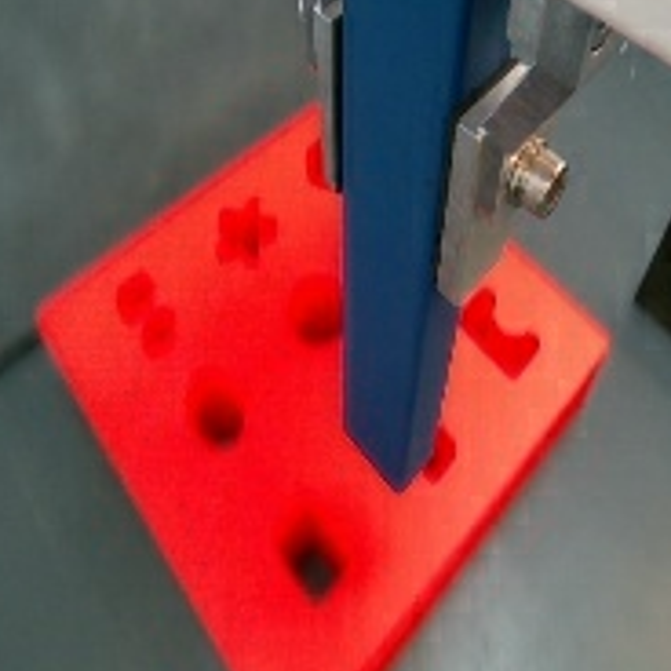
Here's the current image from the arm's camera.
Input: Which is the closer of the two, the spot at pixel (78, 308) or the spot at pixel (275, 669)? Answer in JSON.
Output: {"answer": "spot at pixel (275, 669)"}
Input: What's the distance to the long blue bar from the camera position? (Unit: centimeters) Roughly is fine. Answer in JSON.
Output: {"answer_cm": 15}
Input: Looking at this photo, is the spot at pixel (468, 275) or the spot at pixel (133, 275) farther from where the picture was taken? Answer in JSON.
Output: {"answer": "spot at pixel (133, 275)"}
